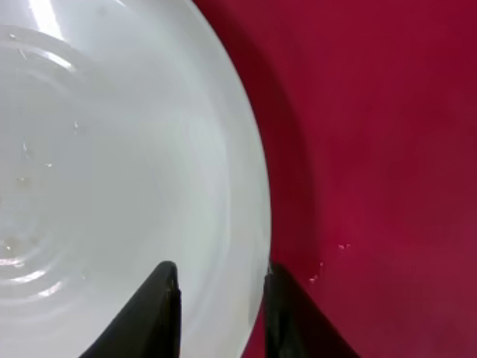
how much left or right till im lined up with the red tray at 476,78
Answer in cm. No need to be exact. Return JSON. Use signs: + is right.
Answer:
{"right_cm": 7}
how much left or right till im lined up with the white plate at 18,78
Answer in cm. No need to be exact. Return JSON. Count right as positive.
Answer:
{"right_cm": -7}
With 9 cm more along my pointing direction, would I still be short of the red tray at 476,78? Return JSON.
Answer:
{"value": false}
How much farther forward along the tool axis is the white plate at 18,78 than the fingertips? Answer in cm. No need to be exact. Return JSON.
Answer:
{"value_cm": 6}
